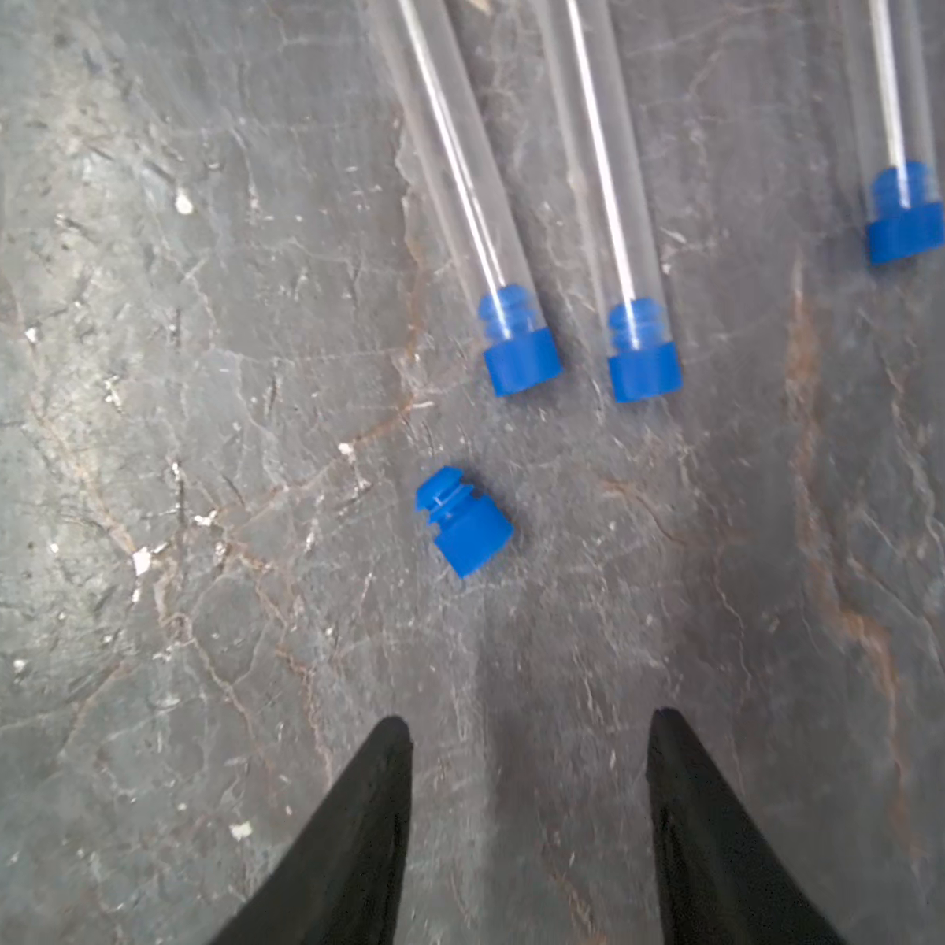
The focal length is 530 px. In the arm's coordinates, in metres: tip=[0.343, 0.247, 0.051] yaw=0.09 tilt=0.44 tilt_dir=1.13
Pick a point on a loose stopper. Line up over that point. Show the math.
Loose stopper: at (463, 524)
Where the gripper would land: (488, 658)
Gap right in the picture ≈ -0.008 m
Gap up in the picture ≈ 0.036 m
Picture right, in the arm's axes = (cos(yaw), sin(yaw)) = (cos(0.09), sin(0.09)) = (0.996, 0.090)
Picture up, in the arm's axes = (-sin(yaw), cos(yaw)) = (-0.090, 0.996)
Move = gap right × picture right + gap up × picture up = -0.008 × (0.996, 0.090) + 0.036 × (-0.090, 0.996) = (-0.011, 0.035) m
Target = tip + move = (0.343, 0.247) + (-0.011, 0.035) = (0.332, 0.282) m
Length of the move = √((-0.011)² + 0.035²) = 0.037 m
Already lined up (within 0.02 m)? 0.037 ≥ 0.02, so no
